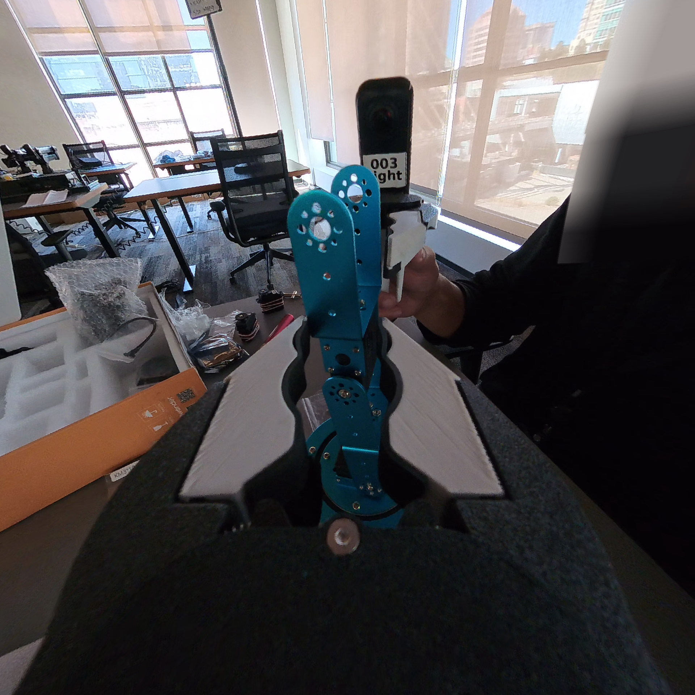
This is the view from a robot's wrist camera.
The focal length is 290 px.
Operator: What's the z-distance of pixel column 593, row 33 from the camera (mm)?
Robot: The distance from the camera to pixel column 593, row 33 is 1302 millimeters.
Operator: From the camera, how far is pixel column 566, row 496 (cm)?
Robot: The camera sees pixel column 566, row 496 at a depth of 6.2 centimeters.
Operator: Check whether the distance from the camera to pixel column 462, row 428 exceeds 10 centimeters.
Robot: No
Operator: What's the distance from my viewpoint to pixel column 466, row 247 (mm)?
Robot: Pixel column 466, row 247 sits 2129 millimeters from the camera.
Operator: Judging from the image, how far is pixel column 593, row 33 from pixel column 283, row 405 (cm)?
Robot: The real-world distance between pixel column 593, row 33 and pixel column 283, row 405 is approximately 218.0 centimeters.
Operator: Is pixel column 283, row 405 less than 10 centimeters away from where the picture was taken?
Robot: Yes
